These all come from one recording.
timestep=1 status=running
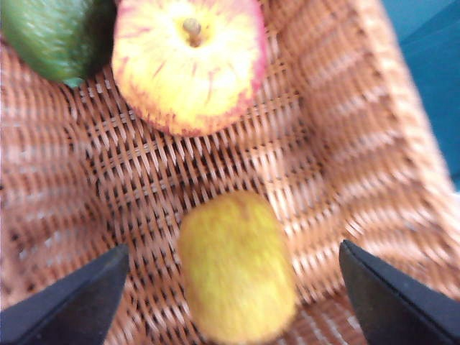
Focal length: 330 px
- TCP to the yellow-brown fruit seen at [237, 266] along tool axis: 9 millimeters
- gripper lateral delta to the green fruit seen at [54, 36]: Left: 83 millimeters
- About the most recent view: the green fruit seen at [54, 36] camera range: 148 millimeters
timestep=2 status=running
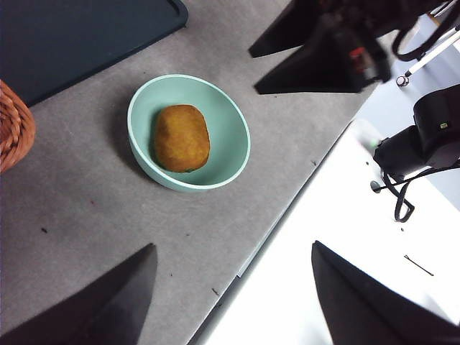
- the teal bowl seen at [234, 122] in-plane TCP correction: Left: 2 millimeters / up: 1 millimeter
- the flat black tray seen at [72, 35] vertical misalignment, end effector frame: Up: 86 millimeters
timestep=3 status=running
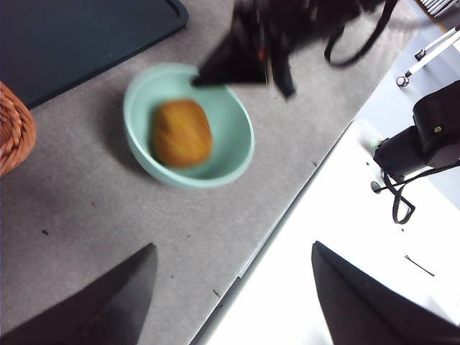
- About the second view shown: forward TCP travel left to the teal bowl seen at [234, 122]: 239 millimeters
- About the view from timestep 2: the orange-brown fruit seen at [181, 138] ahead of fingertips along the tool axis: 196 millimeters
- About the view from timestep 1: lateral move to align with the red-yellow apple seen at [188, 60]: Left: 19 millimeters
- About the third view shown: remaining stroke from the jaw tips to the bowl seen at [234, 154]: 219 millimeters
